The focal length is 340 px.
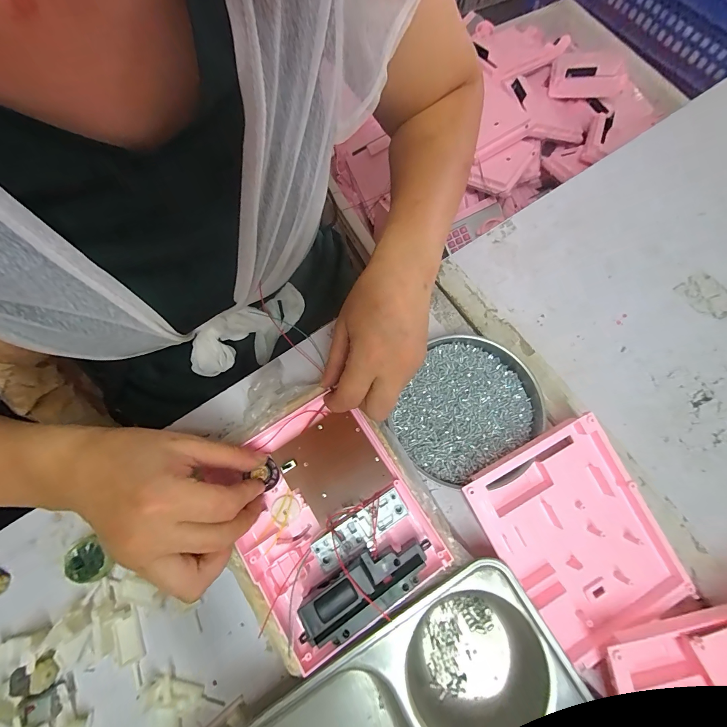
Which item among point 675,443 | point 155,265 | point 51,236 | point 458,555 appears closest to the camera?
point 51,236

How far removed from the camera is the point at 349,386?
24.7 centimetres

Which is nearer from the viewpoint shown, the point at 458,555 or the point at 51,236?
the point at 51,236

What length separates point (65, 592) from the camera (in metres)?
0.284

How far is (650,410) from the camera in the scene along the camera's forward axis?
314mm

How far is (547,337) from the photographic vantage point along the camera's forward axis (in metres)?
0.338

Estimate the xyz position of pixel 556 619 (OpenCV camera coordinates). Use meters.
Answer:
(0.154, 0.205, 0.268)

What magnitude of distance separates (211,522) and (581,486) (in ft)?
0.944

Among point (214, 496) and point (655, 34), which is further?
point (655, 34)

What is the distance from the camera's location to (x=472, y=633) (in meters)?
0.268

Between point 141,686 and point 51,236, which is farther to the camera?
point 141,686

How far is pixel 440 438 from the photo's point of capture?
30.7 centimetres

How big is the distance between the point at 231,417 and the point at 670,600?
397 mm

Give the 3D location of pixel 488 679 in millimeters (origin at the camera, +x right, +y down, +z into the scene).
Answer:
(96, 244, 259)

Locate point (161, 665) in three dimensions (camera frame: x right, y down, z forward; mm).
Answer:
(-161, 241, 268)

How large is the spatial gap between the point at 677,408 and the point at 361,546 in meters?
0.319

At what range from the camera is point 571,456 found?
285mm

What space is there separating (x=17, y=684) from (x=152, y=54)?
43.0cm

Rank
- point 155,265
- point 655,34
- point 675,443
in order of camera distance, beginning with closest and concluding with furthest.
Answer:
point 155,265 < point 675,443 < point 655,34

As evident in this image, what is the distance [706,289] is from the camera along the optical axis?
348 millimetres

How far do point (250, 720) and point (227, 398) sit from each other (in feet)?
0.824

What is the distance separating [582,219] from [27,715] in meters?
0.661

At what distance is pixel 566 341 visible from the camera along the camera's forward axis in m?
0.336
